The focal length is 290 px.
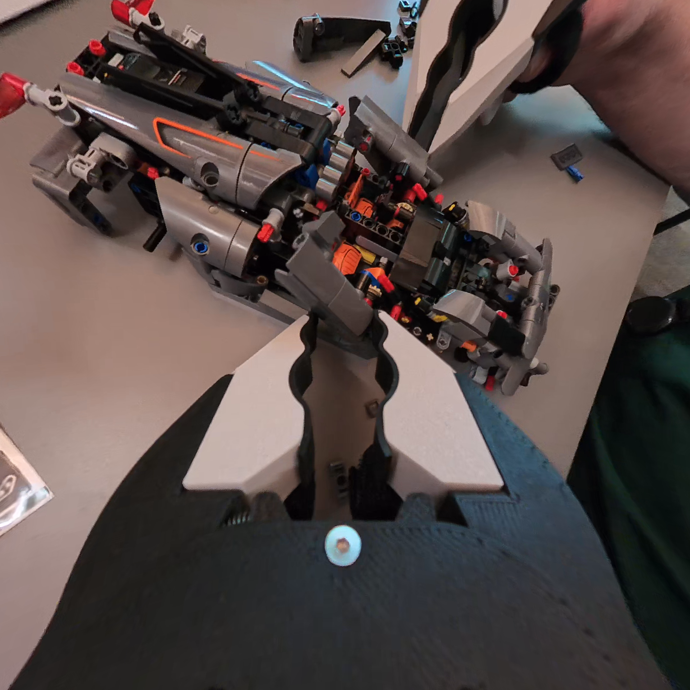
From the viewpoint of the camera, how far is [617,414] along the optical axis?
21.0 centimetres

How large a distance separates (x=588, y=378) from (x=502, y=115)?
0.757 ft

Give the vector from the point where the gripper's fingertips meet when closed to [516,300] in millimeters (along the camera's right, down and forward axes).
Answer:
(101, -11, 20)

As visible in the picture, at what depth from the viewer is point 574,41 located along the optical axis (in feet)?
0.533

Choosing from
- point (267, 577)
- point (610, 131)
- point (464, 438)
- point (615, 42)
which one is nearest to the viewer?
point (267, 577)

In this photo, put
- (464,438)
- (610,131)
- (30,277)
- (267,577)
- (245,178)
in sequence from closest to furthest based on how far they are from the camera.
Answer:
(267,577) < (464,438) < (245,178) < (30,277) < (610,131)

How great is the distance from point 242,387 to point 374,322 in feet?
0.205

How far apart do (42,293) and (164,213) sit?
0.275 feet

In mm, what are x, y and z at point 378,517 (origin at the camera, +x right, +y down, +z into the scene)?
(18, 93, 156)

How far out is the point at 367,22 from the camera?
21.7 centimetres

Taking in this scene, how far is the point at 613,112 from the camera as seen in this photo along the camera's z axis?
0.252 m

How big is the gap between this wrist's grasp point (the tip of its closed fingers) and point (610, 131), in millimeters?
345

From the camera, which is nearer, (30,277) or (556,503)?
(556,503)

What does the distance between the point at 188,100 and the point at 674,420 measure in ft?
1.032

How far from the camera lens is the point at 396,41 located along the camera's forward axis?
9.06 inches

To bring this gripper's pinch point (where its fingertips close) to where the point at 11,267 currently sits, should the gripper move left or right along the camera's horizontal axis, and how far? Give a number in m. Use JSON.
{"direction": "left", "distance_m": 0.167}

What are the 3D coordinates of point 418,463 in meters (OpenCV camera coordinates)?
(0.017, 0.027, 0.066)

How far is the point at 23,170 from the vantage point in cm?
15.5

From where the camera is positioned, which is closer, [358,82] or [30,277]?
[30,277]

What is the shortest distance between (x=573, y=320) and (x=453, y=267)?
0.126 metres

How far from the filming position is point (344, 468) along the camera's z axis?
0.508 ft

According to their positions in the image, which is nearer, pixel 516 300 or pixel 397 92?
pixel 516 300

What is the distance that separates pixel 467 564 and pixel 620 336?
0.957 feet

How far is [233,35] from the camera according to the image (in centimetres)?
20.5

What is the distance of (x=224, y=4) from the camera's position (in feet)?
0.685

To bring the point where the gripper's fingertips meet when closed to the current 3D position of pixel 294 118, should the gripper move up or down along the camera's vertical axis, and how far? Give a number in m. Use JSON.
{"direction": "up", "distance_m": 0.083}

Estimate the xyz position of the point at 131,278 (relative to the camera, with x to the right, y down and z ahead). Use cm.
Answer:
(-11.5, -3.6, 15.6)
